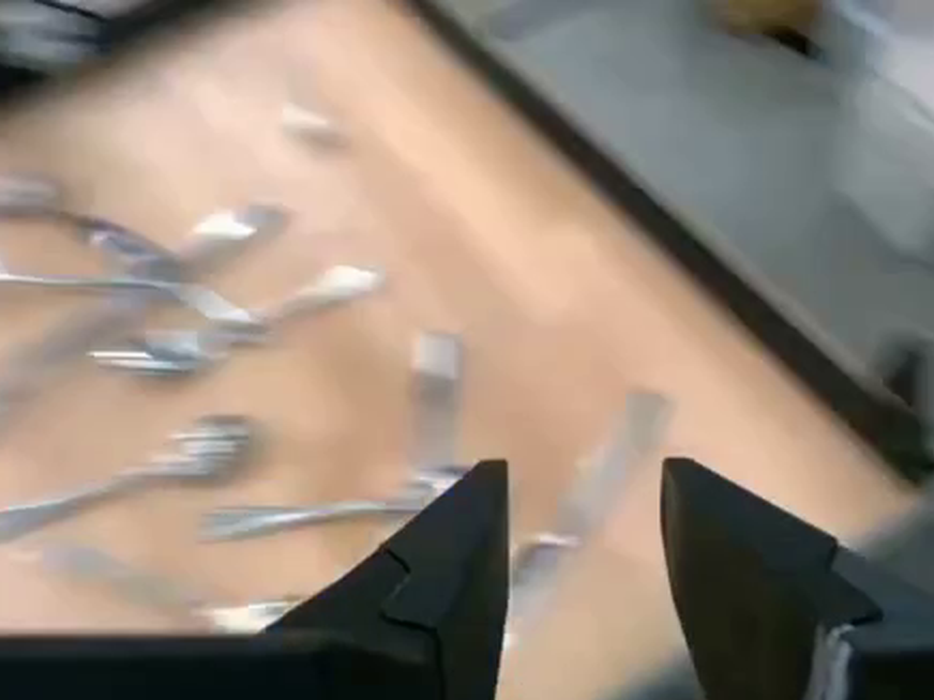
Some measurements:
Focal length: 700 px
- Say whether the spoon at (211, 452) is left of the gripper. (Y/N)
- Y
- How far does the TCP still need to travel forward to reach the level of the spoon at (211, 452)? In mm, please.
- 301 mm
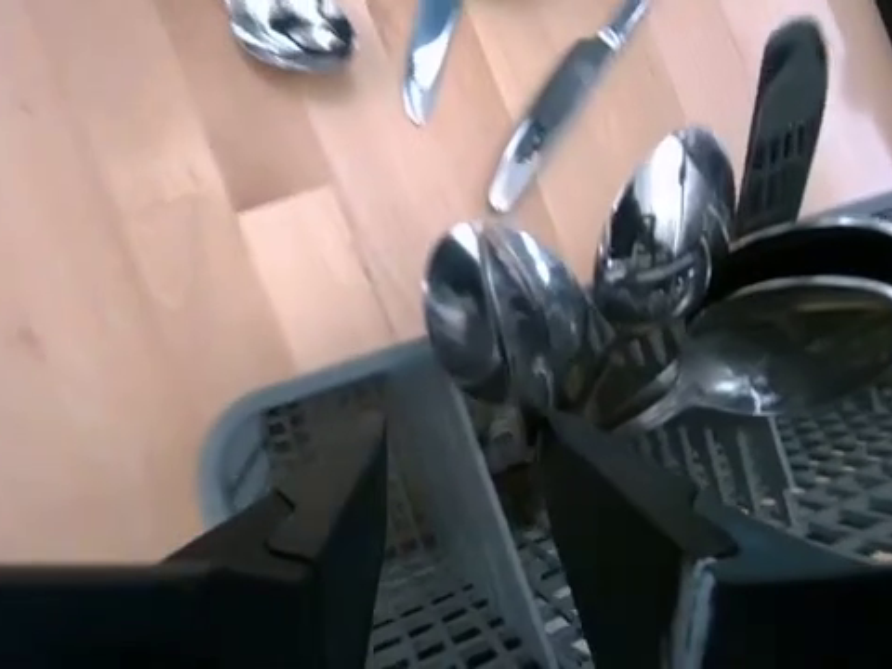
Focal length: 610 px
- Say whether the spoon at (296, 34) is left of the gripper. (Y/N)
- Y
- How far does the TCP still need to travel forward to reach the level of the knife at (560, 99)? In mm, please.
- 224 mm
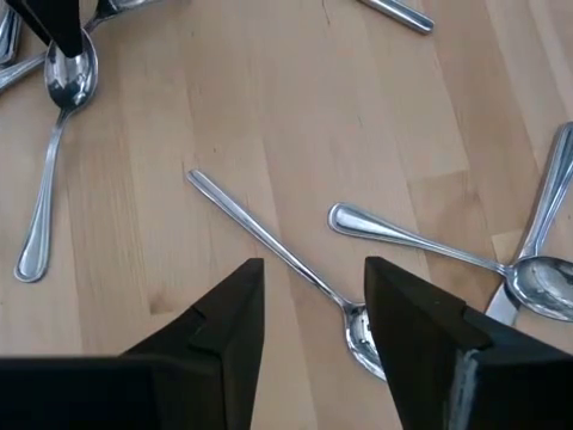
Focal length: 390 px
- Say whether the spoon at (559, 288) is left of the gripper. (Y/N)
- N
- How far does the TCP still need to travel forward to reach the level of the spoon at (559, 288)? In mm, please.
- 107 mm
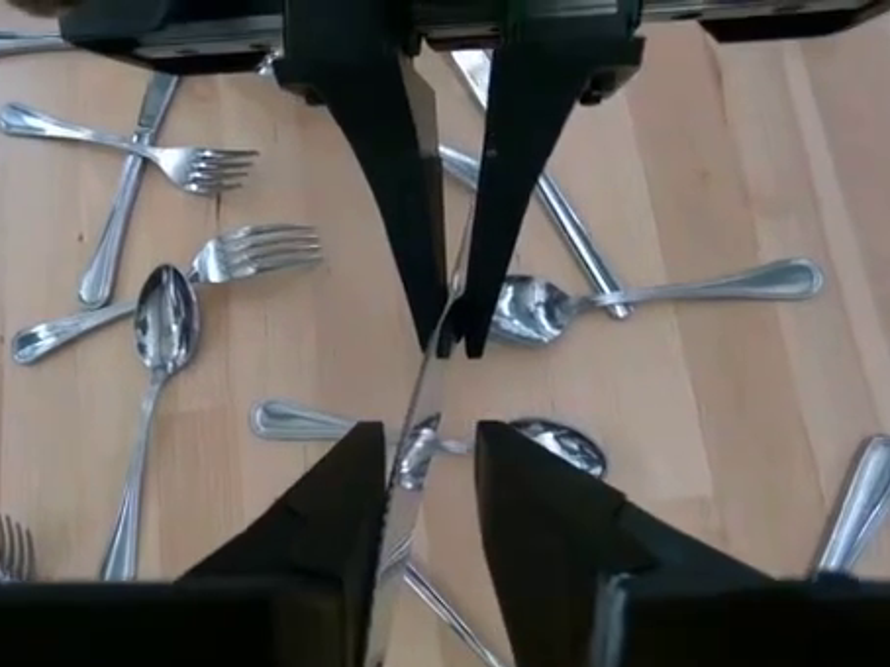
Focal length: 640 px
- Say whether the spoon at (165, 320) is left of the gripper. (Y/N)
- Y
- How far does the TCP still need to travel forward to reach the level of the fork at (204, 169)? In mm, please.
- 295 mm
